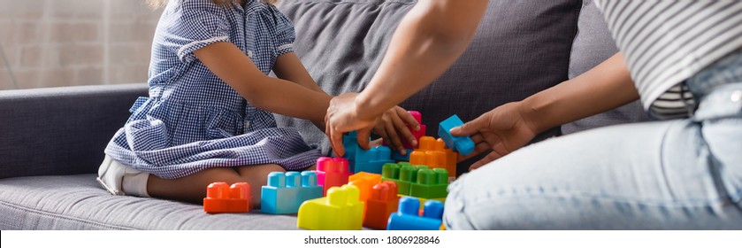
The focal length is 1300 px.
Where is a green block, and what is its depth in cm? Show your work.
Pixel: (401, 175)
Opposite edges: (381, 171), (447, 179)
Apparent size = sqrt((447 - 381)^2 + (179 - 171)^2) = 66 px
Real size ≈ 9.2 cm
Depth = focal length * real size / apparent size = 1300 * 9.2 / 66 = 181.2 cm
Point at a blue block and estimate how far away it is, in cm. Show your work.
Pixel: (288, 191)
Opposite edges: (260, 202), (316, 182)
Apparent size = sqrt((316 - 260)^2 + (202 - 182)^2) = 59 px
Real size ≈ 8.1 cm
Depth = focal length * real size / apparent size = 1300 * 8.1 / 59 = 178.5 cm
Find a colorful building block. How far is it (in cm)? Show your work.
Pixel: (332, 211)
Opposite edges: (297, 220), (363, 204)
Apparent size = sqrt((363 - 297)^2 + (220 - 204)^2) = 68 px
Real size ≈ 8.4 cm
Depth = focal length * real size / apparent size = 1300 * 8.4 / 68 = 160.6 cm
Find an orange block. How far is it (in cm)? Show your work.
Pixel: (227, 197)
Opposite edges: (203, 199), (251, 197)
Apparent size = sqrt((251 - 203)^2 + (199 - 197)^2) = 48 px
Real size ≈ 6.5 cm
Depth = focal length * real size / apparent size = 1300 * 6.5 / 48 = 176.0 cm
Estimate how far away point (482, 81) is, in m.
1.99
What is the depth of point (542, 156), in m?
1.45
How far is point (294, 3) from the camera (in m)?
2.44
